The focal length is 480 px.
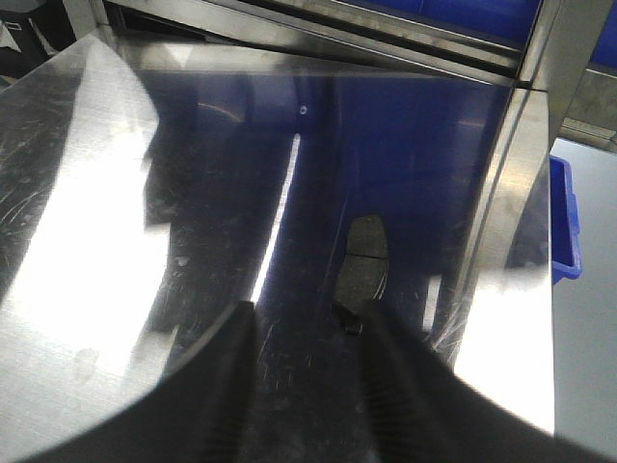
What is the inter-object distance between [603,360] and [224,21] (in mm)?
1078

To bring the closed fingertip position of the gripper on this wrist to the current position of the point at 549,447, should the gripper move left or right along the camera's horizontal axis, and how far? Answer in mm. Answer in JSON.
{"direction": "right", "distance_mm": 32}

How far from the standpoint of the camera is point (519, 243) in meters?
0.396

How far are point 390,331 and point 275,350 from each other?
0.778ft

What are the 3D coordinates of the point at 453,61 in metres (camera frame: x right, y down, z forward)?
(0.186, -0.197, 0.610)

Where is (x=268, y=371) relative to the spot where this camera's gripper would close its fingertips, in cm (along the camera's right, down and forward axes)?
(-2.6, 7.4, 19.8)

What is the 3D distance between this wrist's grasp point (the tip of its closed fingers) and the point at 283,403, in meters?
0.204

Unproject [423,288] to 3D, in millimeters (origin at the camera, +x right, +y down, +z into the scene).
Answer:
(89, 56, 365)

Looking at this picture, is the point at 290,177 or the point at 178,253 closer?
the point at 178,253

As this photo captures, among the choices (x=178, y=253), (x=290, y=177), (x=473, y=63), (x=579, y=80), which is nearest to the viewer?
(x=178, y=253)

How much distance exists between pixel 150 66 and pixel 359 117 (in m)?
0.278

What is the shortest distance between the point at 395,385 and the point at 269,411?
0.240 meters

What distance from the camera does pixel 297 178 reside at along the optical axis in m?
0.455

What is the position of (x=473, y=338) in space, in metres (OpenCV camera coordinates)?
(0.116, 0.085, 0.335)

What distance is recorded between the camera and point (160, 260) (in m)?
0.382

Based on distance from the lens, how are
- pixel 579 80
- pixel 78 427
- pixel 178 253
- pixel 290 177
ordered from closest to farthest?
1. pixel 78 427
2. pixel 178 253
3. pixel 290 177
4. pixel 579 80

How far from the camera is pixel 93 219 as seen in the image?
414mm

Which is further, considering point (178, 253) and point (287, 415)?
point (178, 253)

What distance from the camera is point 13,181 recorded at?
44.8 cm

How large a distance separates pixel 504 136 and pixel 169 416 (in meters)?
0.501

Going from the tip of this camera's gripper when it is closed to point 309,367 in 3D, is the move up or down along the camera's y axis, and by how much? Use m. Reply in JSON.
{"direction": "down", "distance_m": 0.071}

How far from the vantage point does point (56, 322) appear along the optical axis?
1.121ft

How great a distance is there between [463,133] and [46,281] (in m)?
0.413

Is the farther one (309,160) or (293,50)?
(293,50)

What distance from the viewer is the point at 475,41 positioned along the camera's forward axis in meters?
0.599

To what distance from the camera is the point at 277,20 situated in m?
0.621

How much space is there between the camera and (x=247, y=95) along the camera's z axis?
1.825 feet
